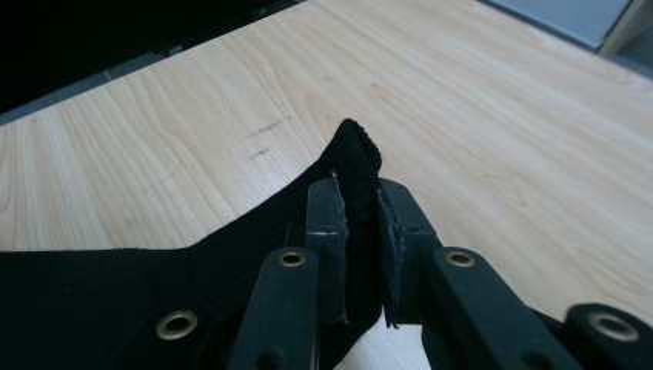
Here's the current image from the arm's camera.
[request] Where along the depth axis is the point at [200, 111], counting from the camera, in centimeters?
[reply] 28.4 centimeters.
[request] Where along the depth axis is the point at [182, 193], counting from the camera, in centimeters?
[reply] 23.6 centimeters.
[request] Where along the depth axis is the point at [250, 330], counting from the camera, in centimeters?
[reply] 5.3 centimeters.
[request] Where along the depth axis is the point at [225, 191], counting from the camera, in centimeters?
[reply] 23.5 centimeters.
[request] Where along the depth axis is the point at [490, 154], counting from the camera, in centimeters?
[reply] 24.2 centimeters.
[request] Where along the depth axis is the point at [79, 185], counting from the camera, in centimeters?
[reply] 24.4 centimeters.
